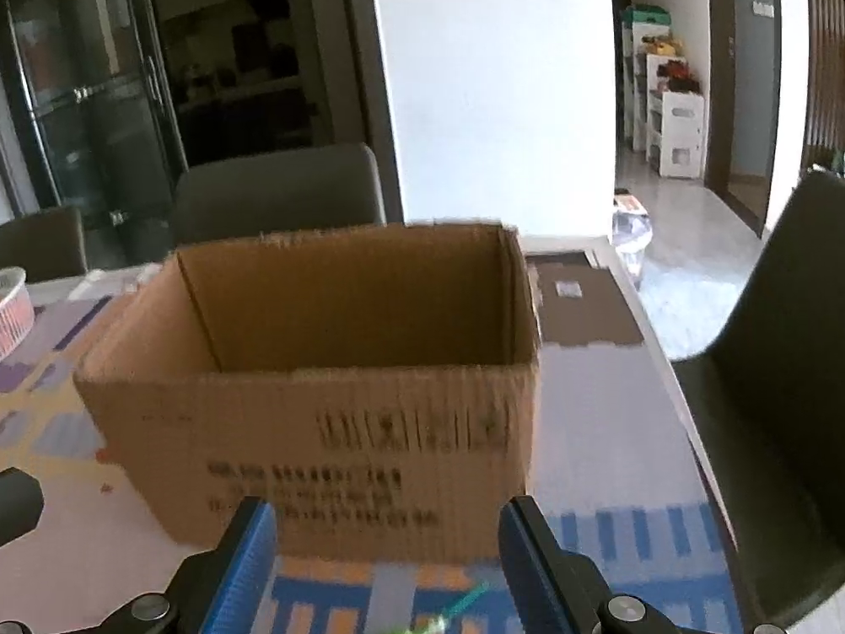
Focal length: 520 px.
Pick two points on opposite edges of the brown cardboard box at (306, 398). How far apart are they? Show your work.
Physical size ≈ 20.1 cm
Edges: (306, 233), (306, 554)
Size in pixels = 554 - 233 = 321 px
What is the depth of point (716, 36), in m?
2.233
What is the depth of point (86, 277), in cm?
77.2
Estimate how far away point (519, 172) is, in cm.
130.0
